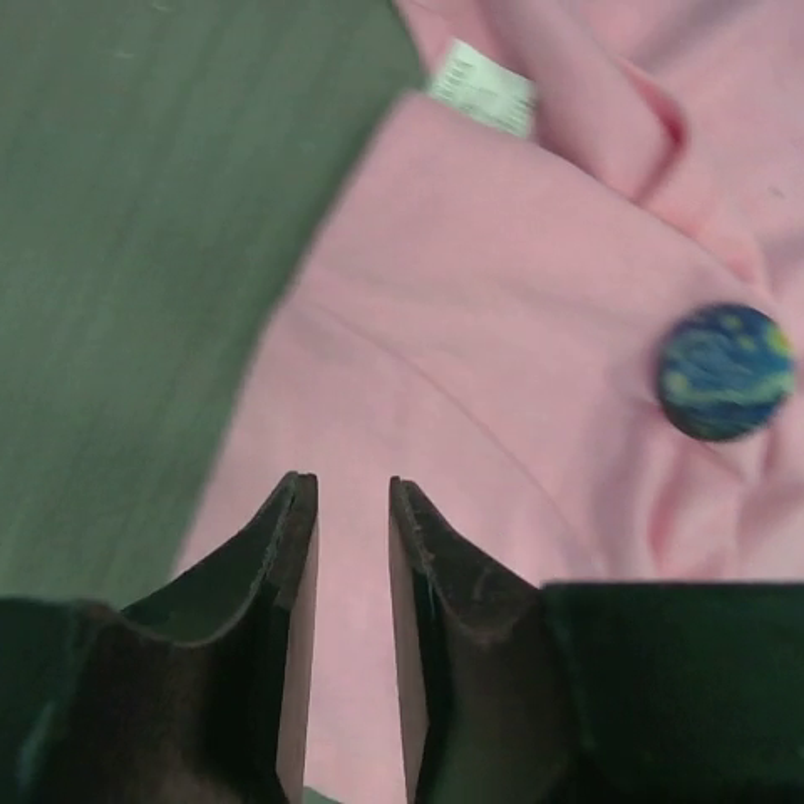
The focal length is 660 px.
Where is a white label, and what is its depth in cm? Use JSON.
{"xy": [478, 87], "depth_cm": 22.7}
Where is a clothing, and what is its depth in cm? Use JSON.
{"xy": [474, 317], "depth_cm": 23.6}
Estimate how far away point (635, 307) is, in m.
0.234
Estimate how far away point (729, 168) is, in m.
0.226
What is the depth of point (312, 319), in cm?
23.7
